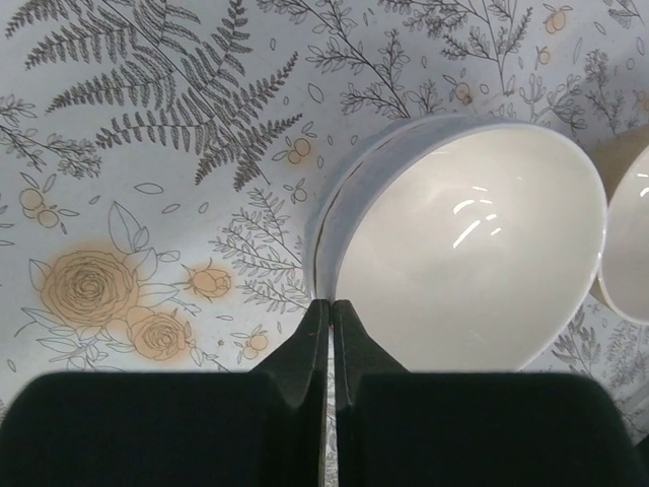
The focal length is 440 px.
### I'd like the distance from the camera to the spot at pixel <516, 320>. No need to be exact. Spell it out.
Seven inches

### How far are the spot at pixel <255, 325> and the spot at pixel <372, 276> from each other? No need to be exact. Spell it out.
Three inches

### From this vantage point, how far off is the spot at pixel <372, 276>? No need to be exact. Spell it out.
Seven inches

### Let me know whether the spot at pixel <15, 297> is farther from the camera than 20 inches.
No

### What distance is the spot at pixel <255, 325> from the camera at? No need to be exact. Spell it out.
Ten inches

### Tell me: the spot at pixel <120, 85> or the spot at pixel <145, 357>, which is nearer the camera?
The spot at pixel <120, 85>

